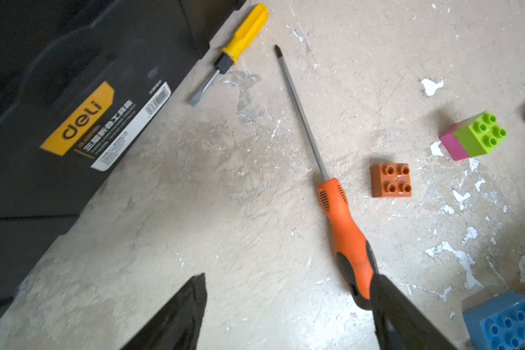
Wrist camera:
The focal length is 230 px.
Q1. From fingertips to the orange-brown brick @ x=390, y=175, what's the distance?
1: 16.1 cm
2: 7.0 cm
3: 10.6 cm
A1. 1

